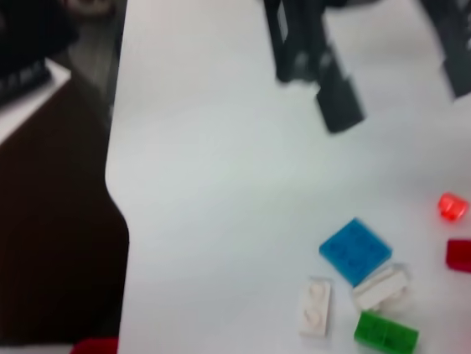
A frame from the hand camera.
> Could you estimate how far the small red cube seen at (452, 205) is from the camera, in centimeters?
31.1 cm.
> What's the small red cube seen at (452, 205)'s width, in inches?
0.6 in.
